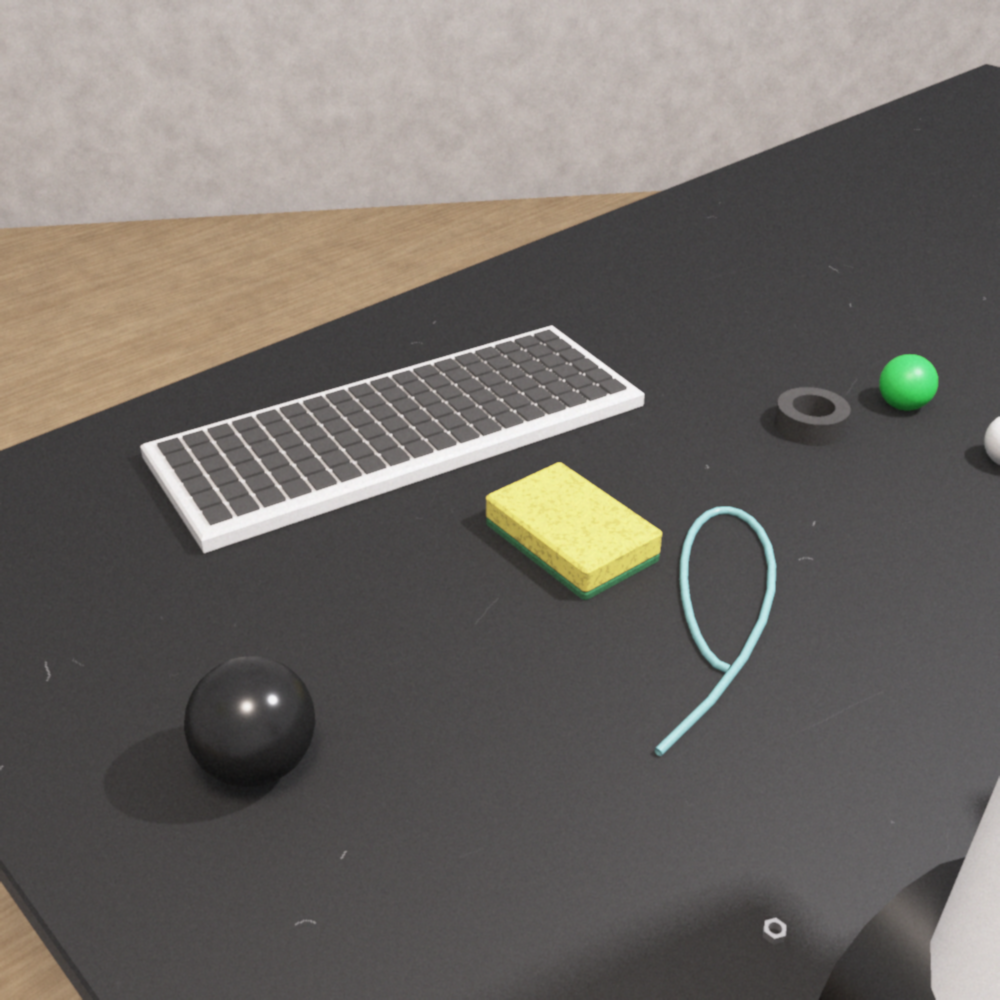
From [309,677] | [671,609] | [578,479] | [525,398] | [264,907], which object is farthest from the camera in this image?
[525,398]

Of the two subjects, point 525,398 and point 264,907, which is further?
point 525,398

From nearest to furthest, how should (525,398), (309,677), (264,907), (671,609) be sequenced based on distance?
(264,907) < (309,677) < (671,609) < (525,398)

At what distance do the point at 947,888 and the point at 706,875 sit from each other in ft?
0.702

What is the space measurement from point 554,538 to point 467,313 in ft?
1.192

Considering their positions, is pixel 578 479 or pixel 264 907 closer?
pixel 264 907

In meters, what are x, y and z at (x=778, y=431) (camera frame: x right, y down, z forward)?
(0.212, -0.052, 0.899)

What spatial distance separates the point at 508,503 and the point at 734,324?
0.361m

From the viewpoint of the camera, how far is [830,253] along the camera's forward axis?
1159mm

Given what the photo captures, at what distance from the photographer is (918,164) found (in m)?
1.354

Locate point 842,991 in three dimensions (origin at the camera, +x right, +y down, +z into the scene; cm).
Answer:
(10.9, 15.7, 37.7)

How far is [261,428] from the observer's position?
871 mm

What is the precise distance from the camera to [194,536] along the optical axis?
78.8 cm

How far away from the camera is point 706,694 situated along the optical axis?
677 mm

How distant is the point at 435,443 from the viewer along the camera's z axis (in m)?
0.855

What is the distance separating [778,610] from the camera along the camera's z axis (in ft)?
2.411

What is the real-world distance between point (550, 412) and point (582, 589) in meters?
0.196

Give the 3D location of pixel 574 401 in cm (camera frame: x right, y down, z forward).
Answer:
(5.7, -7.5, 90.2)

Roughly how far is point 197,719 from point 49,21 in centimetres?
294.4

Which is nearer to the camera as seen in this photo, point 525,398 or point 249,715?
point 249,715

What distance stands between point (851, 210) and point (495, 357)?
1.662 ft

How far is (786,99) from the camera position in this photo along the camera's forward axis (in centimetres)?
343.6

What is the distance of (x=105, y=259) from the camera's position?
3.147 metres
